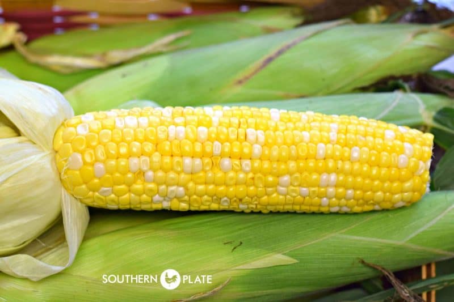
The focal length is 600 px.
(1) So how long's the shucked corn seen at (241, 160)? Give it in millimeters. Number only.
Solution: 175
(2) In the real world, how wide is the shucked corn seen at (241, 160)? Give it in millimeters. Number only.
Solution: 47
